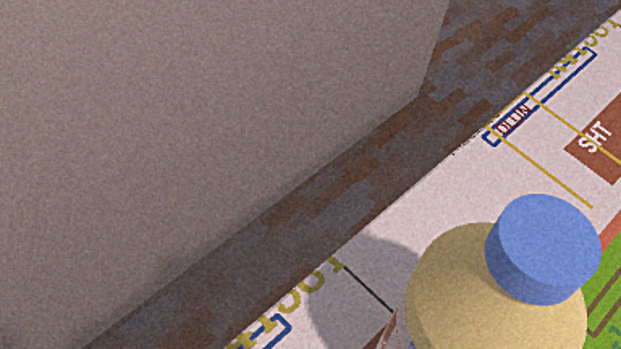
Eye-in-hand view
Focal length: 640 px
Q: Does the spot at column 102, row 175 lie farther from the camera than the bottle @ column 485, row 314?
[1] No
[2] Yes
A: [2] Yes
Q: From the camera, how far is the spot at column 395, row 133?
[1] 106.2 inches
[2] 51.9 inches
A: [2] 51.9 inches
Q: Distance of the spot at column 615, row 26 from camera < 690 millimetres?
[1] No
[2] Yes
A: [2] Yes
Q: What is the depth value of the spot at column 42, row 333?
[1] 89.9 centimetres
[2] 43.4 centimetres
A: [1] 89.9 centimetres
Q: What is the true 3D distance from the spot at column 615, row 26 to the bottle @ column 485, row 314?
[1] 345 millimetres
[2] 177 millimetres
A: [1] 345 millimetres
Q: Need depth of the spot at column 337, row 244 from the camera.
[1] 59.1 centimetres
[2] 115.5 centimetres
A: [2] 115.5 centimetres
